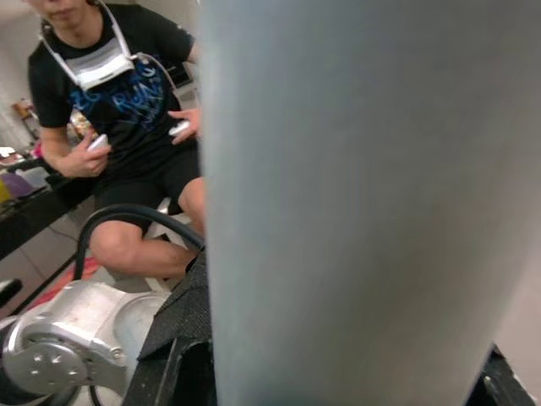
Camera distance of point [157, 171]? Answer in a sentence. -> The camera is 104 centimetres from point [157, 171].
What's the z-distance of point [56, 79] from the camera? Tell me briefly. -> Depth: 95 centimetres.
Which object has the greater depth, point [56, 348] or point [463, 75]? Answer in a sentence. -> Point [56, 348] sits farther back.
